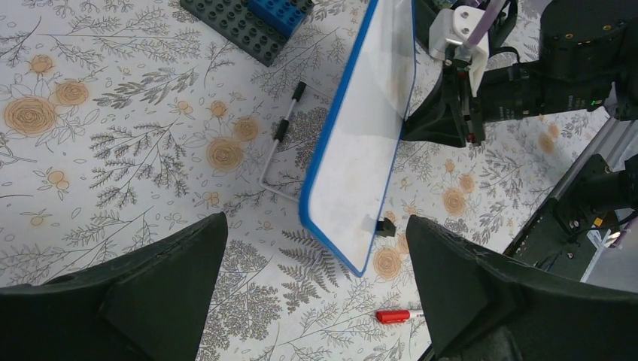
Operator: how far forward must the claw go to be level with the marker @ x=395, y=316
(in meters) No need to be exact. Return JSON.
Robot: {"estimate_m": 0.04}
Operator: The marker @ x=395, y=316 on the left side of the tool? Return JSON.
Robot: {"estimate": false}
